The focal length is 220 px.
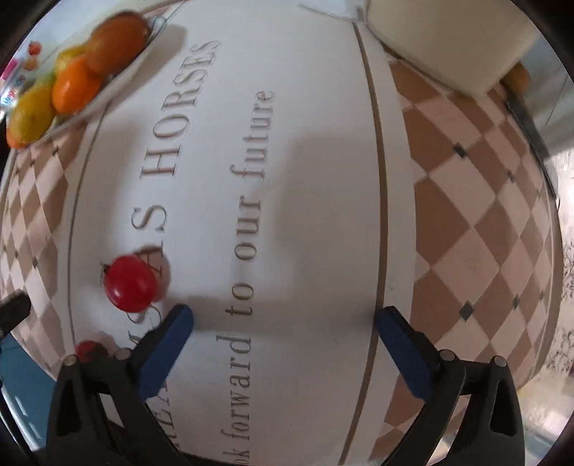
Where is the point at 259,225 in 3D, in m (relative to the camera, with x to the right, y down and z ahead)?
(-0.014, -0.010, 0.120)

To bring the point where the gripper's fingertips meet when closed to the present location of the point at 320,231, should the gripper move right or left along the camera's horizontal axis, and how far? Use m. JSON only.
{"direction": "right", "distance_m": 0.018}

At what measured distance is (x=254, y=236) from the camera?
0.394ft

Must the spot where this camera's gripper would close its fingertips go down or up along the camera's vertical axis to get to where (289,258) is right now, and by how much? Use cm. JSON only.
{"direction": "up", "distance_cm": 2.9}

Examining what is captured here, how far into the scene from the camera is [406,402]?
0.367 ft

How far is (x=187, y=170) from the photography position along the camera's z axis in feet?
0.403

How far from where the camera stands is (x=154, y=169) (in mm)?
123

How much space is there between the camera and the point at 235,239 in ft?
0.393

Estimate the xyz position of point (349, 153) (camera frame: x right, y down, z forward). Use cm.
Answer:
(3.9, -5.5, 12.3)

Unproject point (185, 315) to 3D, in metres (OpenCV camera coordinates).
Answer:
(-0.052, 0.038, 0.103)

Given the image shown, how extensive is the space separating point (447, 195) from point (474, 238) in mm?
40

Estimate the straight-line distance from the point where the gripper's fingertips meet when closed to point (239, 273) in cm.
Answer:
3.5

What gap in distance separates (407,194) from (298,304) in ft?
0.311

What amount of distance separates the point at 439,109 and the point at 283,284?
188 millimetres

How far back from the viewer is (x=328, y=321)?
11.7 cm

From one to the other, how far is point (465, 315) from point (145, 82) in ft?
1.069

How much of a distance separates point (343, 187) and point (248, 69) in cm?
11.8

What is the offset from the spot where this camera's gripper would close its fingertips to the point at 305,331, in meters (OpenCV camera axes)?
(0.011, 0.012, -0.013)

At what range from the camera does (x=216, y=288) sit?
0.118 meters

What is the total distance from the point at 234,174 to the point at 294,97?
6.9cm

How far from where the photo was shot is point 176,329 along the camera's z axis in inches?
3.54

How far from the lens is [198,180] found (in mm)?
122
